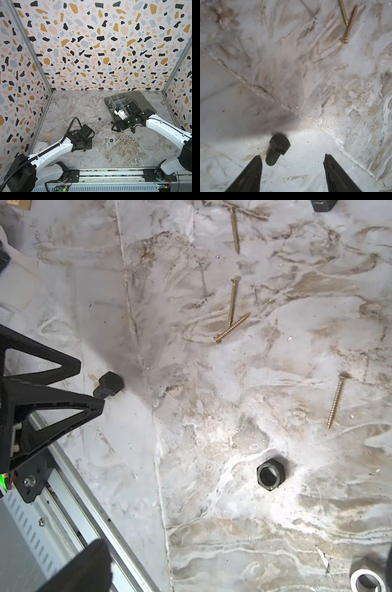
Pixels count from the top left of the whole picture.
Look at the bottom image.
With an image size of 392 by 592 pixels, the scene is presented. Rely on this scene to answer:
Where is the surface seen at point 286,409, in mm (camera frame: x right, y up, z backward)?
(76, -11, -231)

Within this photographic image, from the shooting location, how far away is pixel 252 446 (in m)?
0.25

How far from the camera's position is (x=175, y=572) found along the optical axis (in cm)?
29.9

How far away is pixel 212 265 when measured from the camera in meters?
0.27

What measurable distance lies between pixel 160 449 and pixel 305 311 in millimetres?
188

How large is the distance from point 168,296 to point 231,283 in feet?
0.23

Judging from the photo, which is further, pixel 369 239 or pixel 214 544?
pixel 214 544

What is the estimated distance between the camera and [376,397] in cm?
19.1

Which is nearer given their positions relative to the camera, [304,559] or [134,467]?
[304,559]

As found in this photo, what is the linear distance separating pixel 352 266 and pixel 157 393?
0.689 ft

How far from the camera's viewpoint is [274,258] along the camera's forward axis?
236 mm

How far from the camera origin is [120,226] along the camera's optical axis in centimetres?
34.0

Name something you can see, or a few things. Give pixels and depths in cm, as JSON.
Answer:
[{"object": "grey-white marbled tabletop", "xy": [290, 534], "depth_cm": 23.0}]

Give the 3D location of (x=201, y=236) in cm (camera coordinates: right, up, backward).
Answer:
(0.8, 14.3, -27.8)

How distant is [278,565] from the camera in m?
0.24

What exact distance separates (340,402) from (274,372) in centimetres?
5.8

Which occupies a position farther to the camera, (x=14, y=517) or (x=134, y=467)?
(x=14, y=517)

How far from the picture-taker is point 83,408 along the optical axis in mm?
262
